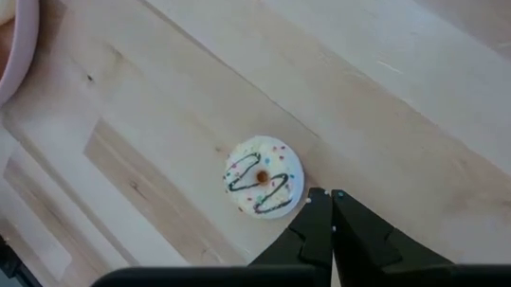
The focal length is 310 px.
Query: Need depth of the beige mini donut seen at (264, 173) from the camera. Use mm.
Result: Depth: 176 millimeters.
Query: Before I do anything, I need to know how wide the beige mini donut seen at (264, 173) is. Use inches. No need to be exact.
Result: Something like 2 inches.
